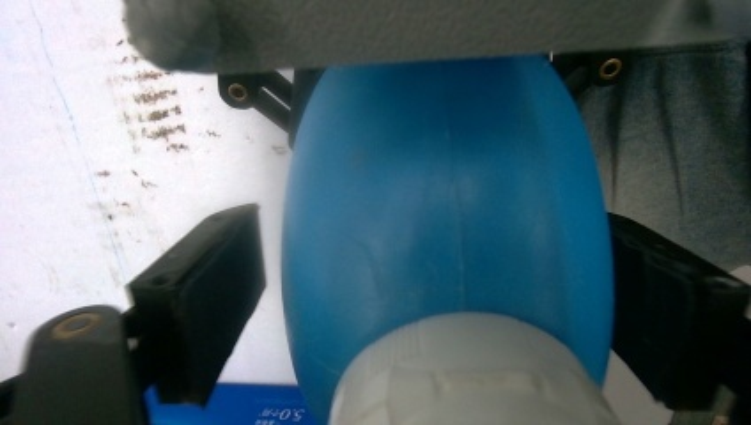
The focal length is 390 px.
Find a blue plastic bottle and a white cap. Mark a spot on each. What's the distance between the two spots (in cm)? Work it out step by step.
Blue plastic bottle: at (445, 218), depth: about 6.1 cm
White cap: at (464, 367), depth: about 5.1 cm
Difference across the image: about 2.0 cm
Depth difference = 6.1 - 5.1 = 1.0 cm
Straight-line distance = sqrt(difference across the image^2 + depth difference^2) = sqrt(2.0^2 + 1.0^2) = 2.2 cm
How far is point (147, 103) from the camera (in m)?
0.240
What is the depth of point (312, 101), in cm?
8.1
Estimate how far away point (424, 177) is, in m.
0.061
